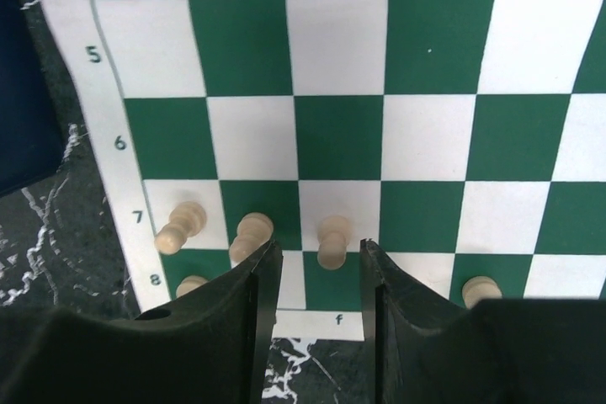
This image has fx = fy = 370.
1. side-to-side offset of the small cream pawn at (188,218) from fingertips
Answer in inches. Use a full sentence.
The lateral shift required before the jaws line up with the small cream pawn at (188,218) is 2.3 inches to the left.
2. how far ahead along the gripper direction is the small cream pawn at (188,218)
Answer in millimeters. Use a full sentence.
Looking down the gripper's axis, the fingertips are behind the small cream pawn at (188,218) by 21 millimeters.
